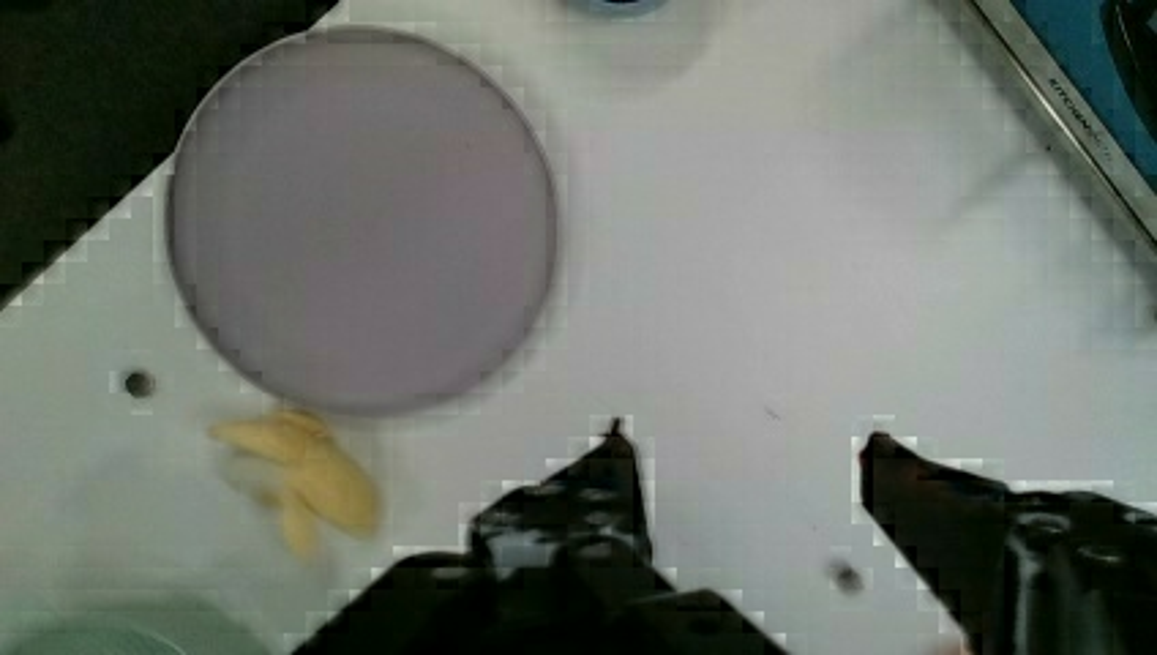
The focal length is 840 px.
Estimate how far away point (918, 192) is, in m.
0.514
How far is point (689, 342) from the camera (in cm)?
51.0
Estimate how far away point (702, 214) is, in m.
0.512
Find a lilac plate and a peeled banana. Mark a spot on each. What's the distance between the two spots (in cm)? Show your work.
Lilac plate: pixel (361, 216), depth ≈ 50.3 cm
Peeled banana: pixel (306, 478), depth ≈ 50.9 cm
Gap in the image plane ≈ 16.1 cm
Depth gap = 50.9 - 50.3 = 0.6 cm
Straight-line distance = sqrt(gap in the image plane^2 + depth gap^2) = sqrt(16.1^2 + 0.6^2) = 16.1 cm
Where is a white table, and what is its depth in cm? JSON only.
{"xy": [792, 233], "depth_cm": 51.2}
